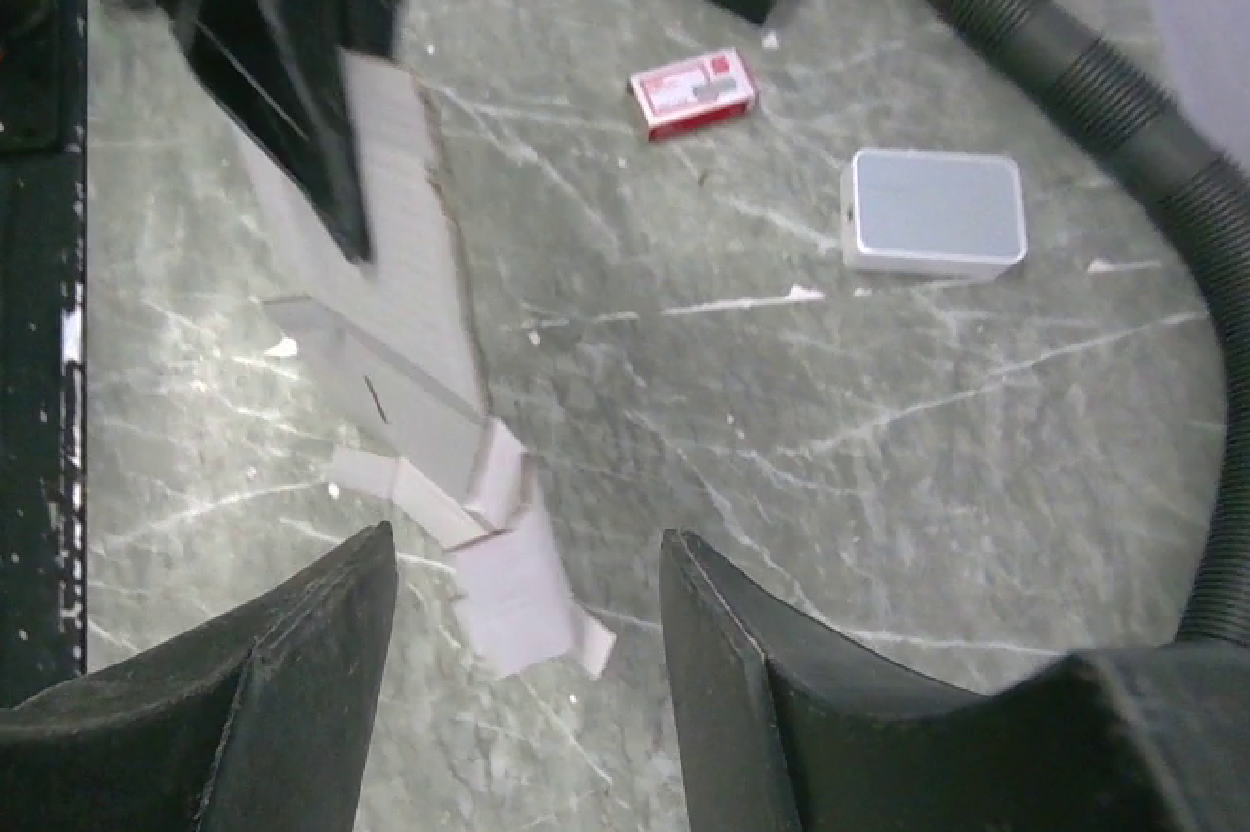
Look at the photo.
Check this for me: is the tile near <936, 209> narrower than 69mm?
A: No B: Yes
A: No
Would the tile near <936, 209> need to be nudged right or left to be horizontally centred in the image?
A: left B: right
A: left
